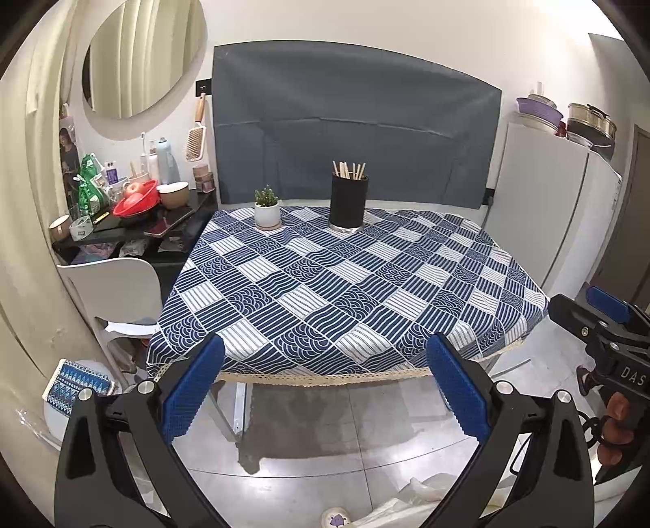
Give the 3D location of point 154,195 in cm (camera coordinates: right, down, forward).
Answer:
(-49.9, -20.3, 59.6)

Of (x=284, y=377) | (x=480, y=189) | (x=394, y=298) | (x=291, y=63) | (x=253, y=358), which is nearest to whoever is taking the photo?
(x=253, y=358)

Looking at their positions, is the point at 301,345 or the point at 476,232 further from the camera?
the point at 476,232

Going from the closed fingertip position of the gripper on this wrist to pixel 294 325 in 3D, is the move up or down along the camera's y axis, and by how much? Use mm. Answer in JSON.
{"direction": "down", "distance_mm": 71}

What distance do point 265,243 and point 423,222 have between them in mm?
537

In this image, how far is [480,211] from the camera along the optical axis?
1.000 meters

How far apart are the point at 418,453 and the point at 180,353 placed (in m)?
0.975

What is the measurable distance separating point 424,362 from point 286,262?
1.217 ft

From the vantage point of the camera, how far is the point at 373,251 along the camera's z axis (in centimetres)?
63.4

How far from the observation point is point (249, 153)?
2.553 ft

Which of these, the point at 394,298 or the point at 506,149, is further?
the point at 506,149

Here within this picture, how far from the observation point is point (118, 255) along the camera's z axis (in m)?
0.613

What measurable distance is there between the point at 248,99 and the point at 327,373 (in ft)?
2.702

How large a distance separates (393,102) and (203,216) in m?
0.748

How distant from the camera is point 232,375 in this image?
15.40 inches

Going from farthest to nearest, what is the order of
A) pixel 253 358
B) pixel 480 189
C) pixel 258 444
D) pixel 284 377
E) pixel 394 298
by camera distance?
1. pixel 480 189
2. pixel 258 444
3. pixel 394 298
4. pixel 284 377
5. pixel 253 358

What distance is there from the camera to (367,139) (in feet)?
2.601

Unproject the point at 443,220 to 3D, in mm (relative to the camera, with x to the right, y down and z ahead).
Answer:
(446, -160, 837)

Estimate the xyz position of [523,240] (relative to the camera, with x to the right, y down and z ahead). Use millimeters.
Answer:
(841, -99, 792)

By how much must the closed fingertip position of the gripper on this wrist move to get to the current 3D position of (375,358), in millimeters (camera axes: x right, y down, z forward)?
(93, 134, 282)

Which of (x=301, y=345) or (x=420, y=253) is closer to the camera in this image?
(x=301, y=345)

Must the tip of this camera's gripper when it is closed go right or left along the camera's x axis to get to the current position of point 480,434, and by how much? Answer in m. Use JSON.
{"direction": "right", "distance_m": 0.050}

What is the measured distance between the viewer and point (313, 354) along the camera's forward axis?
38.2 centimetres

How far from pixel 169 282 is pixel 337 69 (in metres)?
0.855

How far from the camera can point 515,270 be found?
60.0cm

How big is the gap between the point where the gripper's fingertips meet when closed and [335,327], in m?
0.297

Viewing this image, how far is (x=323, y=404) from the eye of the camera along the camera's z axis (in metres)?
0.954
